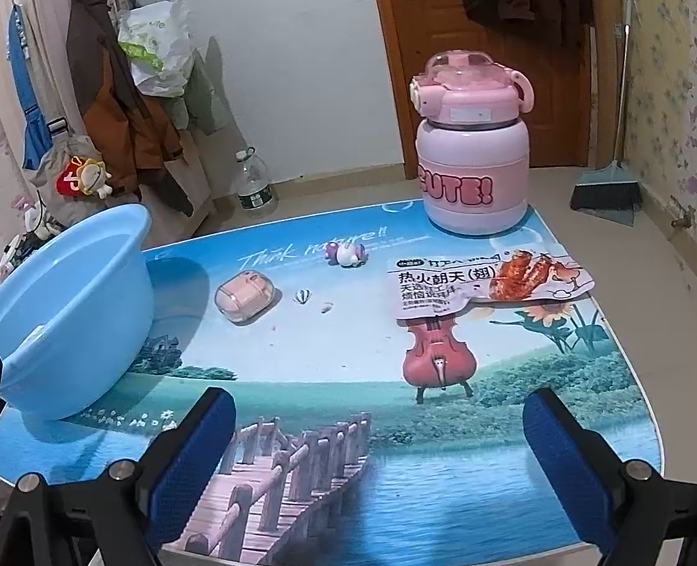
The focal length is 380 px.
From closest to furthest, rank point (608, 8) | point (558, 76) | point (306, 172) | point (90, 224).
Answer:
point (90, 224)
point (608, 8)
point (558, 76)
point (306, 172)

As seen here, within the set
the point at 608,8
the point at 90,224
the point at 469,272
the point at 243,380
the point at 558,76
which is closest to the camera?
the point at 243,380

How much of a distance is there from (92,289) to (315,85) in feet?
4.974

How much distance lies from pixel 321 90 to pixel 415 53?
42.9cm

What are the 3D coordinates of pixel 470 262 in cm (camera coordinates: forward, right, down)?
(28.9, 9.7, -1.7)

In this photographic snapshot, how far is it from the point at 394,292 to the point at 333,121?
1483mm

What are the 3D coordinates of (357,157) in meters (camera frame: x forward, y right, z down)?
(1.669, 0.037, -0.574)

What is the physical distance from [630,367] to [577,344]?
0.040m

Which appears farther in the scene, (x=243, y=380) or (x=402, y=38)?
(x=402, y=38)

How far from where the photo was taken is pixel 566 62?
120.0cm

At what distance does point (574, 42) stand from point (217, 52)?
1506 millimetres

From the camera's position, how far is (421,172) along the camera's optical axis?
0.324 metres

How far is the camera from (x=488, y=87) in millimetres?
255

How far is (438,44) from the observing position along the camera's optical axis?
127.2cm

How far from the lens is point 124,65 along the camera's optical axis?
0.893 m

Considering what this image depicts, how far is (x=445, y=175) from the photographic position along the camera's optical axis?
29.7 centimetres

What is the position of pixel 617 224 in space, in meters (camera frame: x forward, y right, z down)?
(1.124, 0.985, -0.219)

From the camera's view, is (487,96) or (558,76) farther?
(558,76)

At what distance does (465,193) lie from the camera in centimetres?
29.6

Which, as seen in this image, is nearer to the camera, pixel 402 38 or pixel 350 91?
pixel 402 38

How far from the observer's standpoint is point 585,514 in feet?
0.199

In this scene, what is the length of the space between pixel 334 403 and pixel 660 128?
1.465 m

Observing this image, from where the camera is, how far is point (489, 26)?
3.844 feet
